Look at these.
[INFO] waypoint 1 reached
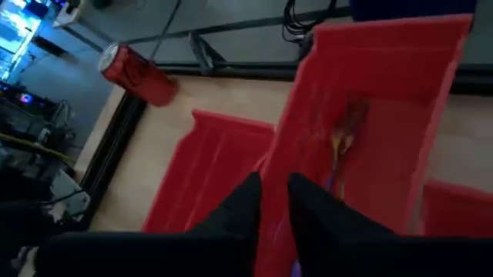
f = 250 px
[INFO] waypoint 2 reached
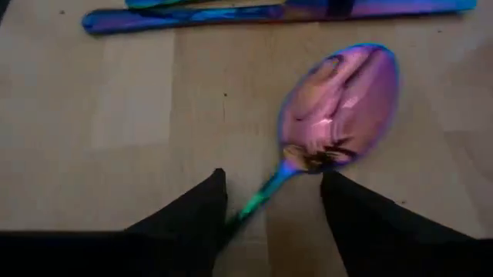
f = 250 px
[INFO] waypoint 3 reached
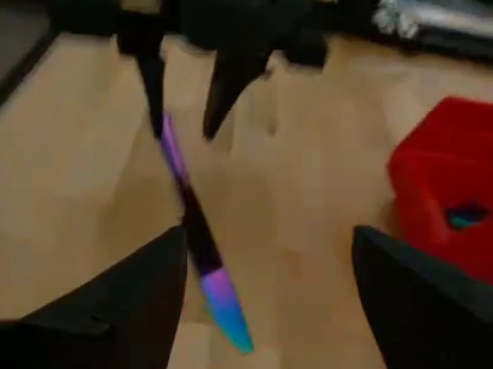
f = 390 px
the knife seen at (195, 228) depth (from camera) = 287mm.
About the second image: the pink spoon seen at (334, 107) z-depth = 100mm.
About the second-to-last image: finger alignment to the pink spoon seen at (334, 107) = 24mm to the right and 32mm up.
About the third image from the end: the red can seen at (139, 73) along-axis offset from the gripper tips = 322mm.
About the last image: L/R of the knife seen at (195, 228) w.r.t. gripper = Left.
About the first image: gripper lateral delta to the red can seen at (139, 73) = 189mm to the left.
